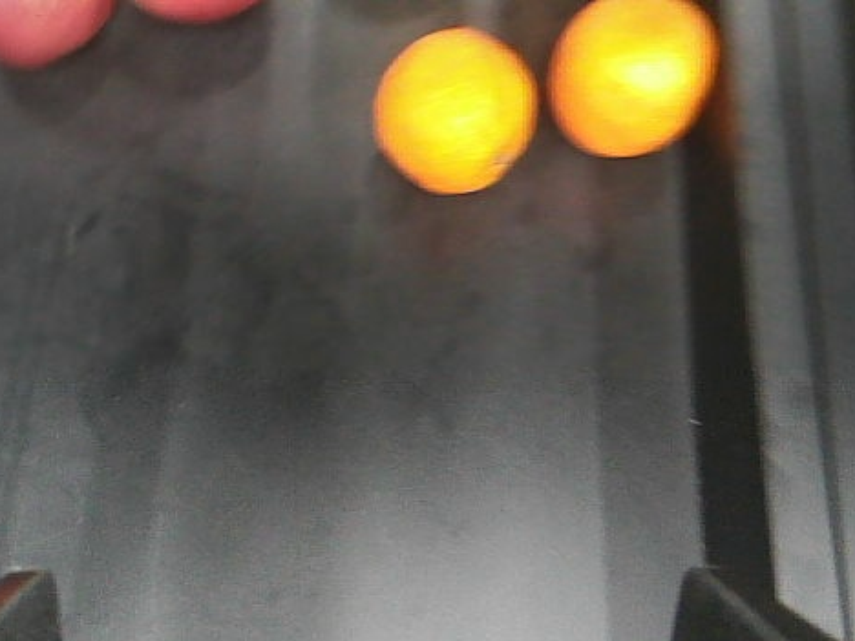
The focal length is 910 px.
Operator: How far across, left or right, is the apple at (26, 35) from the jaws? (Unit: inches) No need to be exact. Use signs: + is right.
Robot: -7
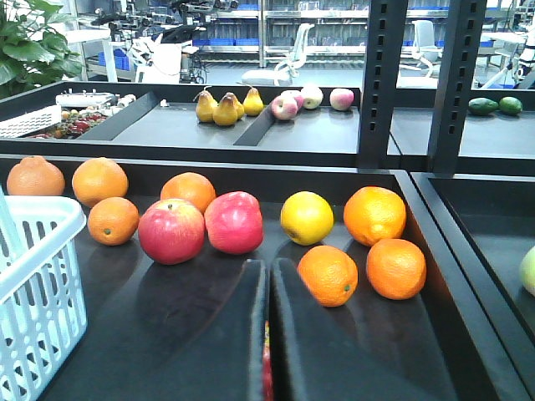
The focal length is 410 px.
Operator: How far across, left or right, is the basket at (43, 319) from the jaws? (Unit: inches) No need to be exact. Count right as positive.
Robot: -8
